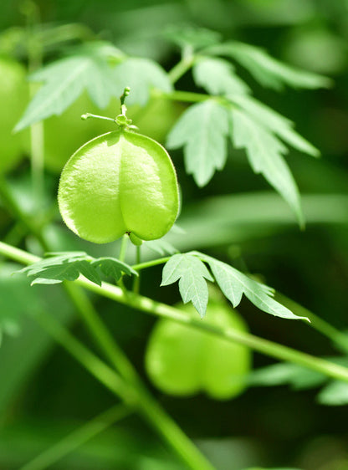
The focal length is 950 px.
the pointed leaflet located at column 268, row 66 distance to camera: 26.2 cm.
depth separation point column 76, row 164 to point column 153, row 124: 14.3 cm.
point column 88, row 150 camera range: 18.2 cm.
